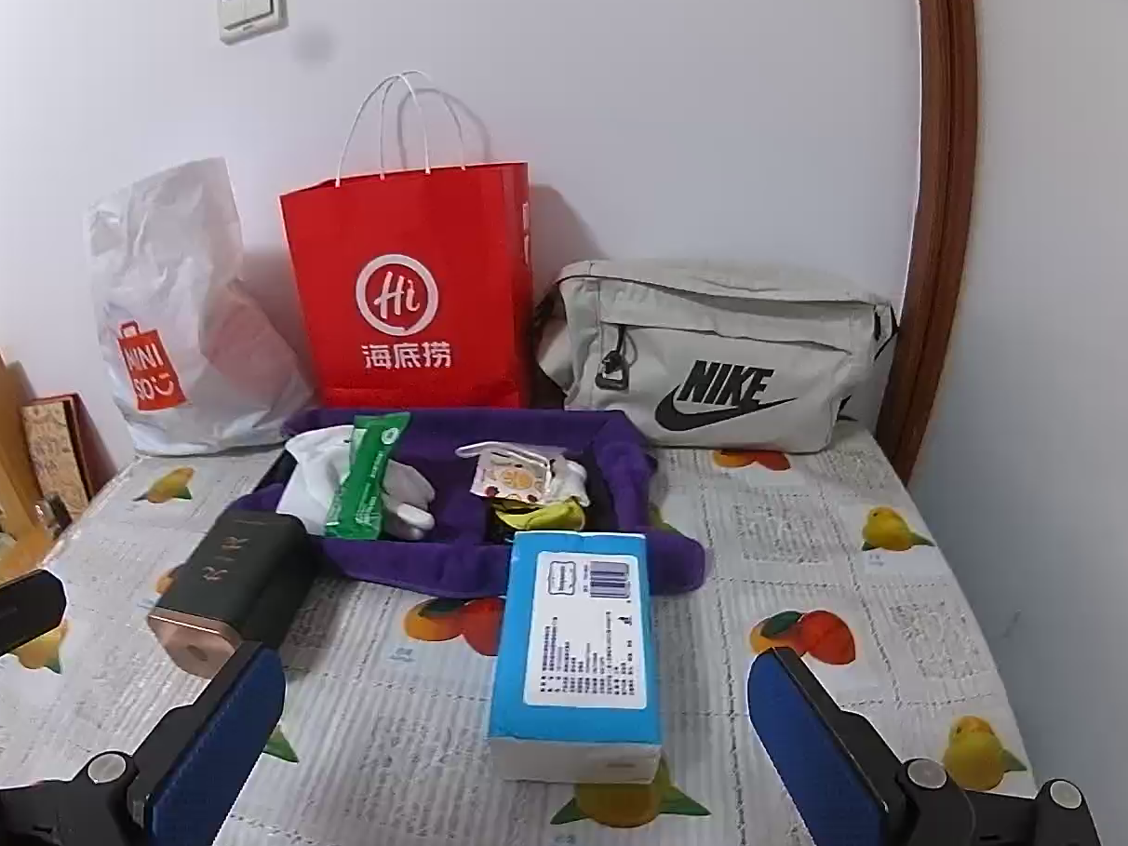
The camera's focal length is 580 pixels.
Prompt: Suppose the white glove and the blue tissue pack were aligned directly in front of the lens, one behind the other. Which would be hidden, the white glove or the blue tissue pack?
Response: The white glove.

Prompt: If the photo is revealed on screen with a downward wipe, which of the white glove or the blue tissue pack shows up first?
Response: The white glove.

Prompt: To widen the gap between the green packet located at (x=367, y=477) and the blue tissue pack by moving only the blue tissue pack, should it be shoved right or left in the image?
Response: Right.

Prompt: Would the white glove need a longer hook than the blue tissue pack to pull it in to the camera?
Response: Yes.

